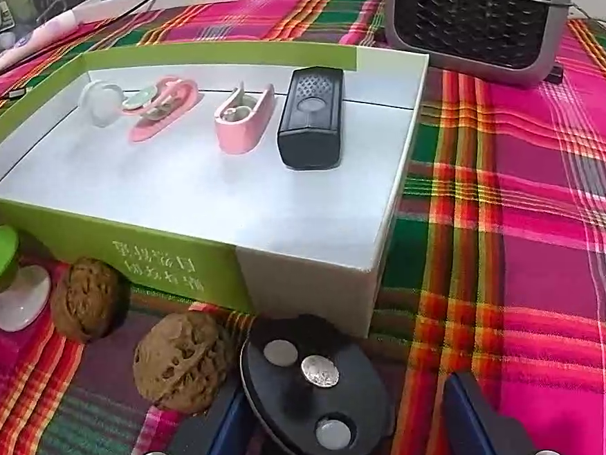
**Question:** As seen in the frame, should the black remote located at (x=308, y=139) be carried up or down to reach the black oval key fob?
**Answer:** Down.

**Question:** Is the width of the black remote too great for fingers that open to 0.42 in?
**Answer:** Yes.

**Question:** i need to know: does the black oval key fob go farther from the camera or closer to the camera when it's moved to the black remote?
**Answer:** Farther.

